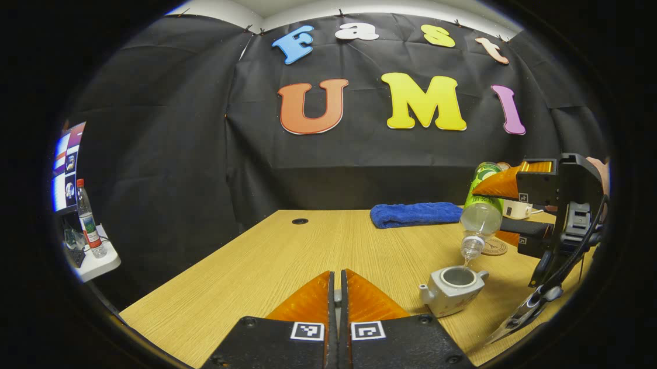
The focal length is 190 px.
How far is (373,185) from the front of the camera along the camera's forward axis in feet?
2.20

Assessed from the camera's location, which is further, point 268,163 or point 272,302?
point 268,163

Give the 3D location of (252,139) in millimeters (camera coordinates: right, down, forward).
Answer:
(-320, -221, 725)

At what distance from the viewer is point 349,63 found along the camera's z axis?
65.5cm

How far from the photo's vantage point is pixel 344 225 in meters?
0.53

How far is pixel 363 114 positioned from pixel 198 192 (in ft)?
2.36

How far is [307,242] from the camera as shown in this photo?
1.358ft

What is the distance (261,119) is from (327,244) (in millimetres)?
637

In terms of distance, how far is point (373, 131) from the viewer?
0.66 m

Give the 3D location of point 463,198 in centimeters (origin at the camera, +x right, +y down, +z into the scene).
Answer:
(53.8, 5.3, 60.1)

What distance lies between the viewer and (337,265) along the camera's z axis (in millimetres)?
300

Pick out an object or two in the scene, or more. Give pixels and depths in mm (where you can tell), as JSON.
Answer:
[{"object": "light wooden table", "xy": [289, 256], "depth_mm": 340}, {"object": "small white ceramic teapot", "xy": [451, 288], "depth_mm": 128}, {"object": "glowing monitor", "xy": [66, 164]}]

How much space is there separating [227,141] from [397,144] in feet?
2.30

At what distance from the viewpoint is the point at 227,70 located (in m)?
0.66

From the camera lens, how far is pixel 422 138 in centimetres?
61.5

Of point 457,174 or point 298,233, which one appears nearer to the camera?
point 298,233

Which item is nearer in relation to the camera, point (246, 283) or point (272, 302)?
point (272, 302)

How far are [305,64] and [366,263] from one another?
0.91 m
